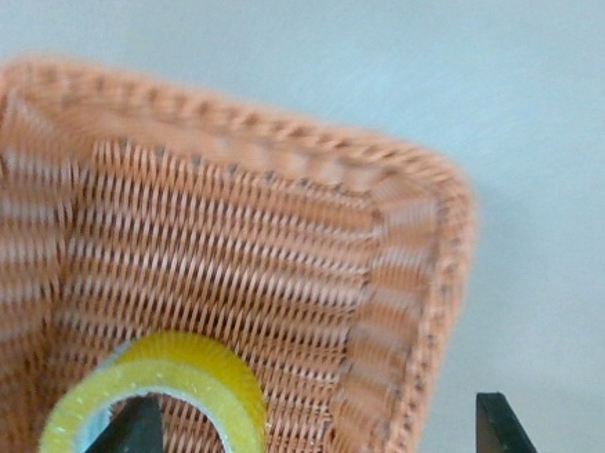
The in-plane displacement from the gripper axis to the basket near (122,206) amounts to 12.1 cm to the left and 4.5 cm up.
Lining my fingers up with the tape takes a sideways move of 6.7 cm to the left.
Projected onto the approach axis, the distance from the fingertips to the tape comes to 8.6 cm.
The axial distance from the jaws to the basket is 14.9 cm.
